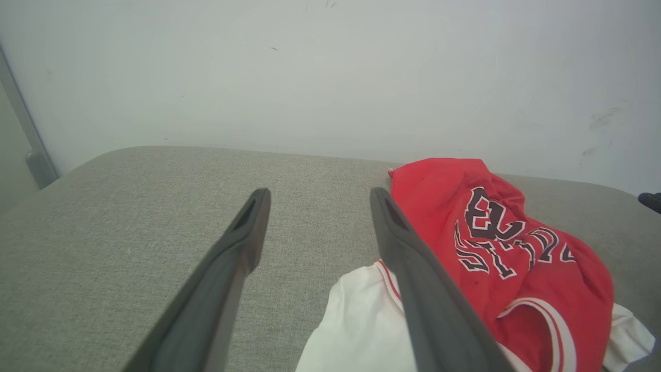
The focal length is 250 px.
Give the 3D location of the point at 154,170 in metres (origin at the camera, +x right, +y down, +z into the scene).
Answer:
(-0.258, -0.011, 0.370)

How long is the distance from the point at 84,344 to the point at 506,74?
783 mm

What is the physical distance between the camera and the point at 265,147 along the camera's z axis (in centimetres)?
63.2

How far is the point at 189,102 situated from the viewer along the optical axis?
1.883 ft

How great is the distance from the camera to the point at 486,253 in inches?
9.85

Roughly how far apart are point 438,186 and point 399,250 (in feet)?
0.92

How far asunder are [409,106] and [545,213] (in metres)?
0.34

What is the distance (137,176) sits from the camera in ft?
1.15

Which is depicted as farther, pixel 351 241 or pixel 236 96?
pixel 236 96

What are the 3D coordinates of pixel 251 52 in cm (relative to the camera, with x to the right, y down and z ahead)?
(-16.2, -26.2, 52.4)

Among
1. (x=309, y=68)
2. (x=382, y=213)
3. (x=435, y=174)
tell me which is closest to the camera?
(x=382, y=213)

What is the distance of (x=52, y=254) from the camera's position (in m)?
0.23

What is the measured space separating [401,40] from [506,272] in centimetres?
47.6

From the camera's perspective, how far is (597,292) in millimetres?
195

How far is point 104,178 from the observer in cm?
34.4

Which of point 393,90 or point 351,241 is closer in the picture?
point 351,241

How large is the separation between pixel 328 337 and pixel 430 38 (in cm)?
57.0

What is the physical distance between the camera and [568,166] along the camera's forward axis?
0.68 metres

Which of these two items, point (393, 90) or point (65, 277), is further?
point (393, 90)

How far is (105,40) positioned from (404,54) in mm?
627

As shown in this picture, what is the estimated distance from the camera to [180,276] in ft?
0.72

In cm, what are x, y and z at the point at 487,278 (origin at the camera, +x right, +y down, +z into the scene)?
(14.0, 8.8, 21.7)

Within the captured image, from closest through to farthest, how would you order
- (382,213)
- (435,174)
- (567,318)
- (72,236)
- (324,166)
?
(382,213) < (567,318) < (72,236) < (435,174) < (324,166)
